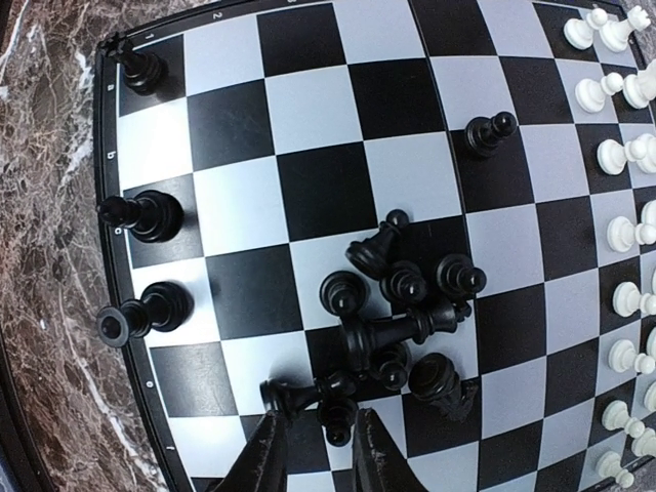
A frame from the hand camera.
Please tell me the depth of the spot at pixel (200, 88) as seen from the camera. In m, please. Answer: 0.122 metres.
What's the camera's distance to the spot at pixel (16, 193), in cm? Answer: 14.2 centimetres.
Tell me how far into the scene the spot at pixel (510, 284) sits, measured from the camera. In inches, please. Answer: 4.7 inches.
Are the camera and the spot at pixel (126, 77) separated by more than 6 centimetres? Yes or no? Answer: Yes.
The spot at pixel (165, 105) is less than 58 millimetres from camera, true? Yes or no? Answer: No.
